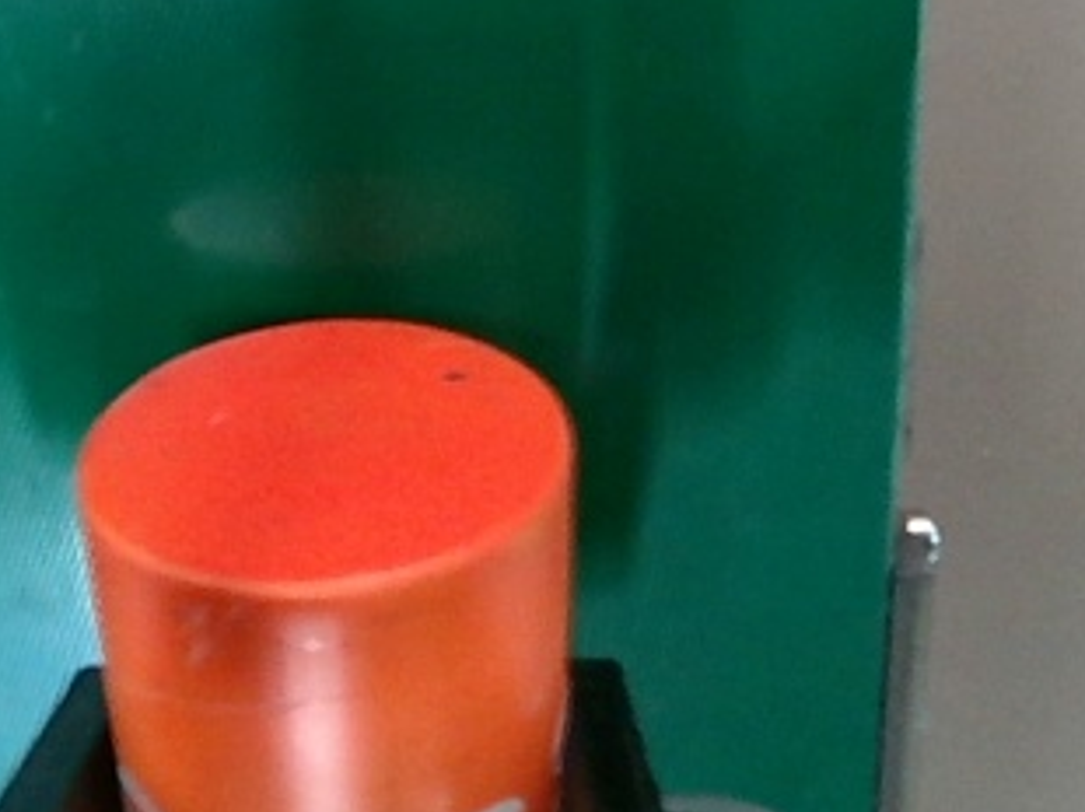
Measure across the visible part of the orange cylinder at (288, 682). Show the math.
Actual size ~ 4.1 cm
Endpoints: (110, 682), (565, 682)
Size in pixels = 565 - 110 = 455 px
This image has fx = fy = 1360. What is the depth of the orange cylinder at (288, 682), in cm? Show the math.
Depth = focal length * actual size / size in pixels = 1360 * 4.1 / 455 = 12.3 cm
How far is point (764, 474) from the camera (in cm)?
16.2
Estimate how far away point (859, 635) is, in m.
0.172
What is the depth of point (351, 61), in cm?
14.1
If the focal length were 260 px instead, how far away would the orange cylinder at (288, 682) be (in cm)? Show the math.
Depth = focal length * actual size / size in pixels = 260 * 4.1 / 455 = 2.3 cm
